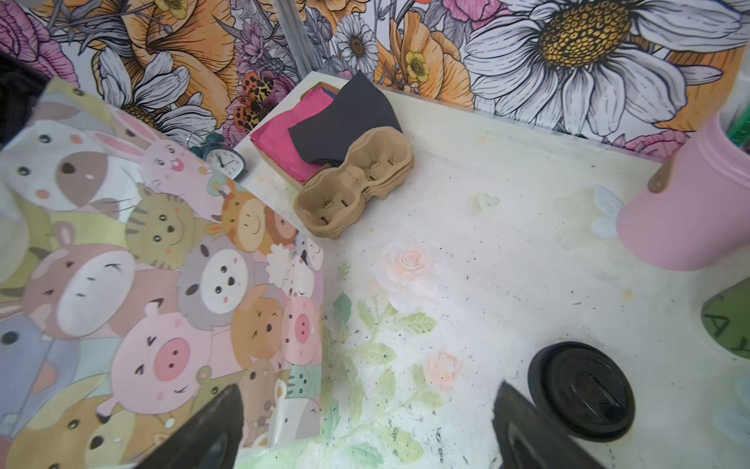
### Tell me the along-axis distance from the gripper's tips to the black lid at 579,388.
12 cm

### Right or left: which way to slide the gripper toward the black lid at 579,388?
Right

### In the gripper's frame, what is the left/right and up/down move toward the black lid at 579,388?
Right by 22 cm / down by 15 cm

